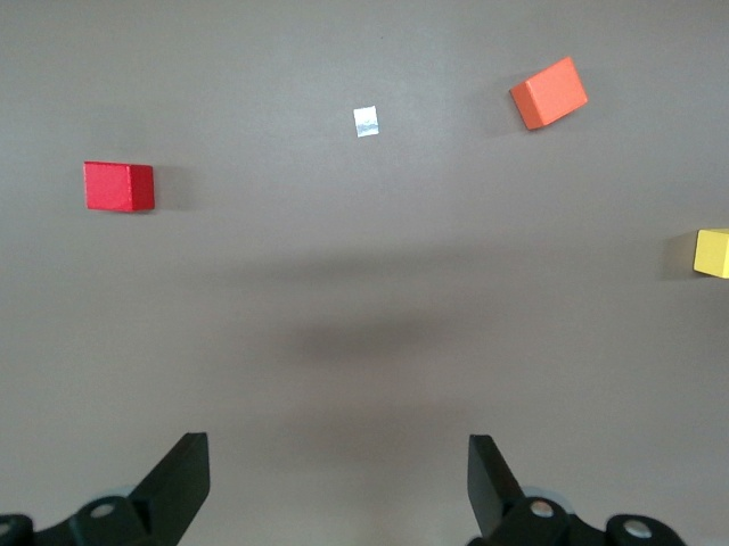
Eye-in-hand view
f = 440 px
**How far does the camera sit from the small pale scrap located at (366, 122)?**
~48.8 cm.

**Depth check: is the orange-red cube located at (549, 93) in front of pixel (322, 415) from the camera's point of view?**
Yes.

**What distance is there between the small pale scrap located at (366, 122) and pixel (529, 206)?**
~21.0 cm.

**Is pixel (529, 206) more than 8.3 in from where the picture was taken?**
Yes.

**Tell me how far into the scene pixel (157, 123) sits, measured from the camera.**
~48.8 cm.

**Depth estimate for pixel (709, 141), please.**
~49.4 cm.

